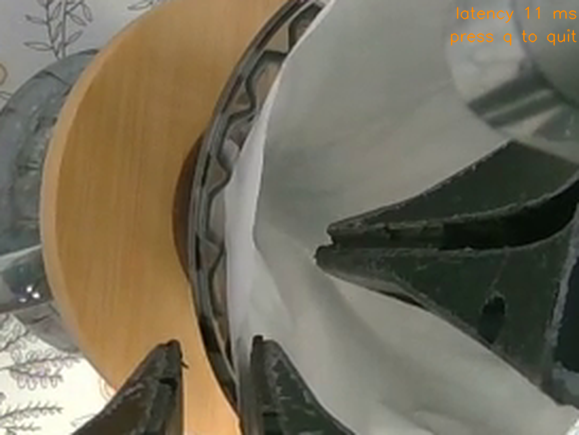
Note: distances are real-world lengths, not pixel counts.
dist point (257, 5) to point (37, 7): 5 in
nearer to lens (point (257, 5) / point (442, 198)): point (442, 198)
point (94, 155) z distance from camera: 7 in
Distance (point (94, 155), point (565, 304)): 4 in
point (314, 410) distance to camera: 4 in
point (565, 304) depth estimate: 5 in
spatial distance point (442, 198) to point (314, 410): 3 in
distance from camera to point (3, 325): 11 in
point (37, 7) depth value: 11 in
